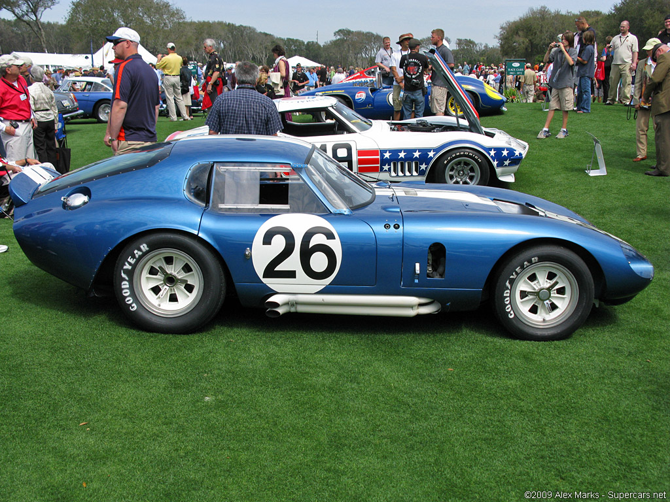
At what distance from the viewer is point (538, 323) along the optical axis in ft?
12.6

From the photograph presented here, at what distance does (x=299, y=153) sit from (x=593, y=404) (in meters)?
2.52

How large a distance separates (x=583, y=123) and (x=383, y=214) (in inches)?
392

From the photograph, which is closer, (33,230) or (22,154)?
(33,230)

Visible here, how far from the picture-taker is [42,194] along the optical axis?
164 inches

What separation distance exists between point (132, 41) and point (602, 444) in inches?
210

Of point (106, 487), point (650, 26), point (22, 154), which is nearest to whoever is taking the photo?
point (106, 487)

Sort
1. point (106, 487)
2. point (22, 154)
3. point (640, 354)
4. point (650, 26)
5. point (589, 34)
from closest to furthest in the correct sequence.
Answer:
1. point (106, 487)
2. point (640, 354)
3. point (22, 154)
4. point (589, 34)
5. point (650, 26)

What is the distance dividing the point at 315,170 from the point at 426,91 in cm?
684

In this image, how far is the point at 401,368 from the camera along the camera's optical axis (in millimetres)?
3471

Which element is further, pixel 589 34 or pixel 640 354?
pixel 589 34

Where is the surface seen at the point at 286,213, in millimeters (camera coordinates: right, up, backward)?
(-333, 257, -3832)

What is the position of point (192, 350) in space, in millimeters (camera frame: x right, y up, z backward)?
(-931, -648, -3668)

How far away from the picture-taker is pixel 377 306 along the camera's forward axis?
3.81 meters

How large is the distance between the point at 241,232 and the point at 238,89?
7.89 ft

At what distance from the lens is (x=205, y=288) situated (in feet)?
12.4

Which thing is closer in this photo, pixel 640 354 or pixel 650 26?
pixel 640 354

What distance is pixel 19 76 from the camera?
7199 millimetres

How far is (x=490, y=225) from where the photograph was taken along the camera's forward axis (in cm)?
378

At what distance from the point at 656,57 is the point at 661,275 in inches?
173

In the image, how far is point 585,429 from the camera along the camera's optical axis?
288 centimetres

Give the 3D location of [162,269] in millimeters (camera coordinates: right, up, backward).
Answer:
(-1183, -128, -3848)

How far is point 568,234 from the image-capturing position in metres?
3.77
